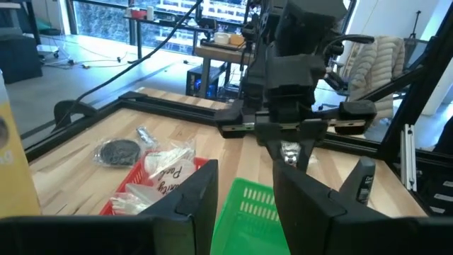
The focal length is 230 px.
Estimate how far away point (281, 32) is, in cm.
26.9
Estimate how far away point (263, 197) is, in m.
0.349
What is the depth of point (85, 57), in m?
3.958
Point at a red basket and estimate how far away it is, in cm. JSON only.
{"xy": [137, 173], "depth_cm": 33.7}
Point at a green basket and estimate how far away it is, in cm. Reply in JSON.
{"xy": [249, 234], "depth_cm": 33.0}
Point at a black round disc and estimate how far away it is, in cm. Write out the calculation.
Position in the image: (120, 151)
Opposite edges: (100, 153), (139, 153)
Size in pixels = 139 - 100 = 39 px
Actual size ≈ 7.3 cm
Distance = focal length · actual size / size in pixels = 230 · 7.3 / 39 = 43.1 cm
